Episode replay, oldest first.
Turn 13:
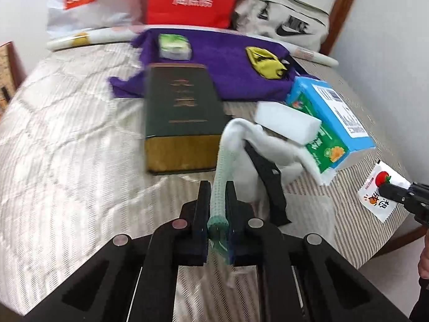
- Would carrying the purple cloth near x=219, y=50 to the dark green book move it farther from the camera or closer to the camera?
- closer
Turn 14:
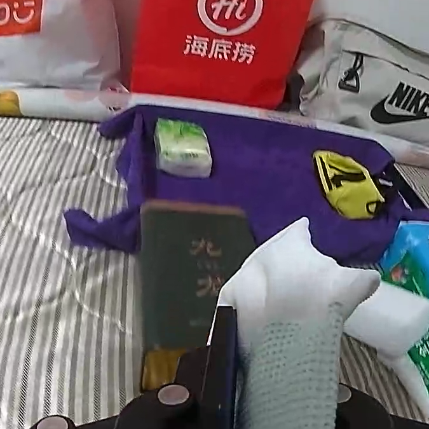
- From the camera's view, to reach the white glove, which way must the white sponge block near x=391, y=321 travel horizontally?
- left
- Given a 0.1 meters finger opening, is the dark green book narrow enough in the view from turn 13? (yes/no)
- yes
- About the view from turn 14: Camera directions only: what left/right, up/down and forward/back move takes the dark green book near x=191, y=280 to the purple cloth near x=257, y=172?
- right 0.043 meters, up 0.089 meters and forward 0.222 meters
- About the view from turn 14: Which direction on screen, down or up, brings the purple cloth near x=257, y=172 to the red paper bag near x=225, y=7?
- up
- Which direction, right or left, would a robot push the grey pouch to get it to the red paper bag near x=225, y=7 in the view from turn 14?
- left
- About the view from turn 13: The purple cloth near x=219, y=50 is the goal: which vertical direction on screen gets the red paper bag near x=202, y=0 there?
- down
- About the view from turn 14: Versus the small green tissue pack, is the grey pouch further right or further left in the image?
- right
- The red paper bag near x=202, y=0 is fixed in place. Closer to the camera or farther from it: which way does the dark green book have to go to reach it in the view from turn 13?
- farther
